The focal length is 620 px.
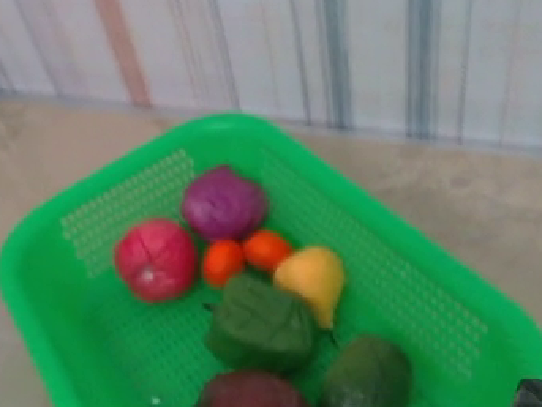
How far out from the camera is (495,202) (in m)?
0.58

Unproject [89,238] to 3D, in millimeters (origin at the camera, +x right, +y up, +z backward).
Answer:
(-163, -32, -546)

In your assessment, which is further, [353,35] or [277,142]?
[353,35]

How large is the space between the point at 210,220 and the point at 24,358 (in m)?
0.21

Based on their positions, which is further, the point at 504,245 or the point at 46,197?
the point at 46,197

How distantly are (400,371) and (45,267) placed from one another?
0.985 ft

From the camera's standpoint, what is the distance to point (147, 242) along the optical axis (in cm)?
50.6

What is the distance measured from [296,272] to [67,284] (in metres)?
0.21

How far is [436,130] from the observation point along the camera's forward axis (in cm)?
66.3

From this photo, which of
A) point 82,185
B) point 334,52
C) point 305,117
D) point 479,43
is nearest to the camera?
point 82,185

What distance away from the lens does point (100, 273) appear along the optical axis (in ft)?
1.84

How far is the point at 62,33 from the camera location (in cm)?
76.1

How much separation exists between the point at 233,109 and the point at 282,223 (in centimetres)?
23.3

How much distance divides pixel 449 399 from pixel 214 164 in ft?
0.92

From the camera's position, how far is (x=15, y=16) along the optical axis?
0.77m

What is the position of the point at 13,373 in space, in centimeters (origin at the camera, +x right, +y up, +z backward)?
(-22.5, -14.9, -52.2)

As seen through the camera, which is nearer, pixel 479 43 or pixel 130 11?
pixel 479 43

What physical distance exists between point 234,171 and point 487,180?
9.21 inches

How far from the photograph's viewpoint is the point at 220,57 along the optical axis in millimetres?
698

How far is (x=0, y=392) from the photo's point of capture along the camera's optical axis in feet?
1.67

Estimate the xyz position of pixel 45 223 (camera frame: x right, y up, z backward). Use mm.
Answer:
(-193, -17, -514)

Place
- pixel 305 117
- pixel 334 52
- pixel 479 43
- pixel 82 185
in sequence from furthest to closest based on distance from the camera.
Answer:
pixel 305 117 → pixel 334 52 → pixel 479 43 → pixel 82 185

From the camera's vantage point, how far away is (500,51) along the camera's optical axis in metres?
0.58
